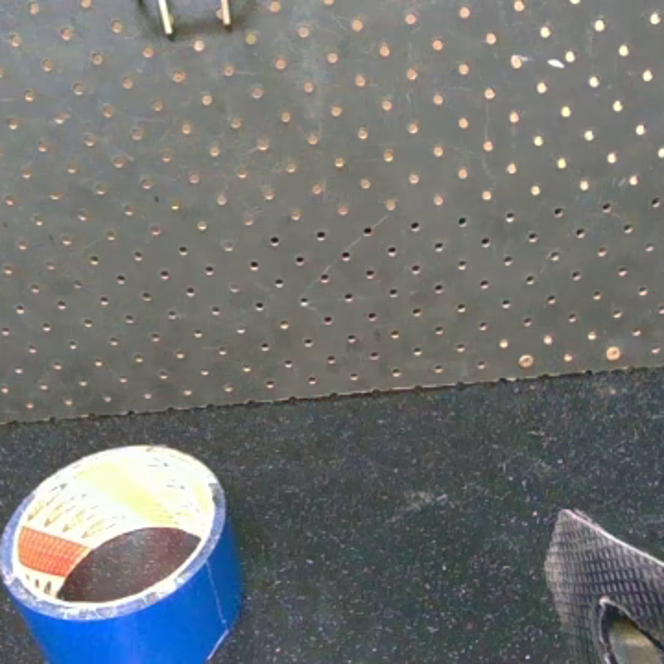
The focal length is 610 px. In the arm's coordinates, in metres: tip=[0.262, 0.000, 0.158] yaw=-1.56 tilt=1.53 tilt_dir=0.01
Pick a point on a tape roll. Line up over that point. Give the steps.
Tape roll: pixel (128, 552)
Spot straight below the gripper: below the image
Error right in the image ≈ -0.089 m
Error up in the image ≈ 0.126 m
Image right, in the arm's axes = (cos(yaw), sin(yaw)) = (cos(-1.56), sin(-1.56)) = (0.011, -1.000)
Image up, in the arm's axes = (-sin(yaw), cos(yaw)) = (1.000, 0.011)
Move = error right * image right + error up * image up = -0.089 * (0.011, -1.000) + 0.126 * (1.000, 0.011) = (0.125, 0.090) m
Goal = tip + move = (0.262, 0.000) + (0.125, 0.090) = (0.387, 0.090) m
Length of the move = sqrt(0.125^2 + 0.090^2) = 0.154 m
Lined up to begin with (within 0.02 m)? 0.154 >= 0.02, so no
